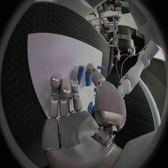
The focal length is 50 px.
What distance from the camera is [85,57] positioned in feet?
0.54

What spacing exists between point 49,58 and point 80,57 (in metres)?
0.10

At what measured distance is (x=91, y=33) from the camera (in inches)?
6.40

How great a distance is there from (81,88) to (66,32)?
0.541ft

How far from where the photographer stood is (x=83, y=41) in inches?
5.59

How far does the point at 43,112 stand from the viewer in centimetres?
8.9

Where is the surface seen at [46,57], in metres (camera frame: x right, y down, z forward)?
(-0.075, -0.042, 0.073)

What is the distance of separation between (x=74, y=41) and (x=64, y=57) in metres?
0.05

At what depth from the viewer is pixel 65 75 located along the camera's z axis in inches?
4.75

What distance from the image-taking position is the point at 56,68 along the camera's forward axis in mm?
97

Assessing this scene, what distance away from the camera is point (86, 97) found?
0.25m

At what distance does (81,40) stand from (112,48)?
53.58 inches

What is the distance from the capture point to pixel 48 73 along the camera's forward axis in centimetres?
8.5

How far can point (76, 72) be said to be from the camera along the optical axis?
0.489 feet

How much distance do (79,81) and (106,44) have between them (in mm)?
451

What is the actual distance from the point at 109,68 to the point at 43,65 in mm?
1509

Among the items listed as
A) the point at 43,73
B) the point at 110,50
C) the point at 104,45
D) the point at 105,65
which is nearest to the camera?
the point at 43,73

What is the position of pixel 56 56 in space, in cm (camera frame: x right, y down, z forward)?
(-5.9, -4.9, 9.1)

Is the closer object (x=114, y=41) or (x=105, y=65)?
(x=105, y=65)

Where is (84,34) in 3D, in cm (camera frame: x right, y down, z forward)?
(0.8, -14.7, 13.7)

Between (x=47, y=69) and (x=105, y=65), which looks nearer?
(x=47, y=69)

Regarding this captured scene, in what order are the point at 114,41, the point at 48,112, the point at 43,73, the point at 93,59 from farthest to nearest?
1. the point at 114,41
2. the point at 93,59
3. the point at 48,112
4. the point at 43,73
